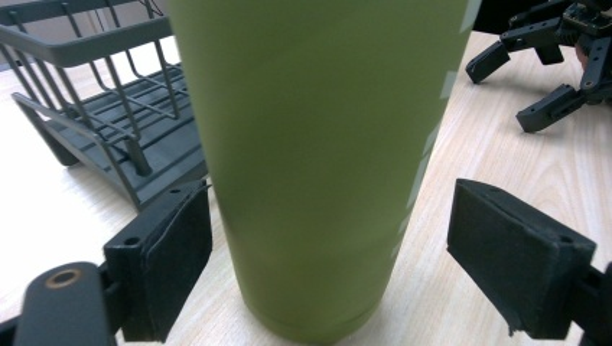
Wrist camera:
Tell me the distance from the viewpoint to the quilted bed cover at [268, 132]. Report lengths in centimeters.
Can't see any quilted bed cover.

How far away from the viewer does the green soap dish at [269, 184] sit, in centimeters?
No green soap dish in this image.

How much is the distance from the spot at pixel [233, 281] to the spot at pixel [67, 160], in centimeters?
Approx. 16.3 centimetres.

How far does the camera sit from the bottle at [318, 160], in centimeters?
Approx. 6.8 centimetres.

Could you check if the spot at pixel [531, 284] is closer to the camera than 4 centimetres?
No.

